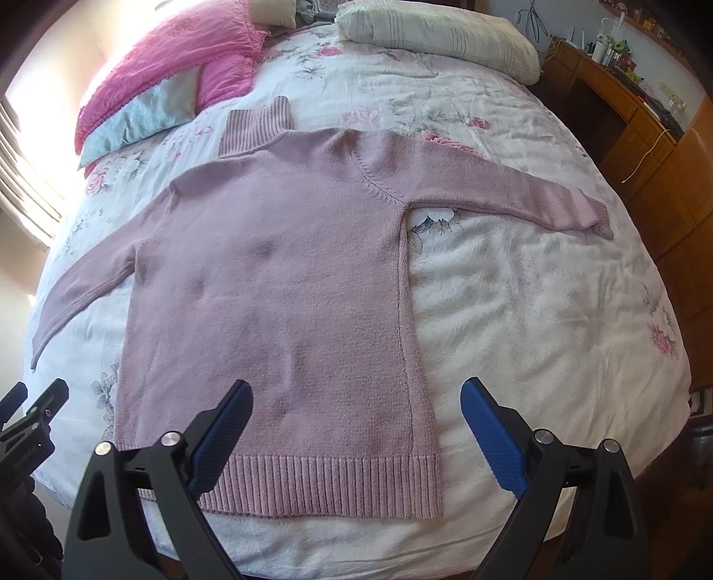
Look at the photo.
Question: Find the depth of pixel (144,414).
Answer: Roughly 10.1 in.

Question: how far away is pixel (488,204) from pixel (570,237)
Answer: Around 6.5 in, point to point.

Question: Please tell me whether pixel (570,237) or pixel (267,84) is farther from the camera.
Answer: Pixel (267,84) is the farther one.

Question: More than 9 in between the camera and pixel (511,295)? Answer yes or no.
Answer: yes

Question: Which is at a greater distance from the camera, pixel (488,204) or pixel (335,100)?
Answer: Pixel (335,100).

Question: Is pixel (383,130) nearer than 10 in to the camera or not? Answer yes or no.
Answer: no

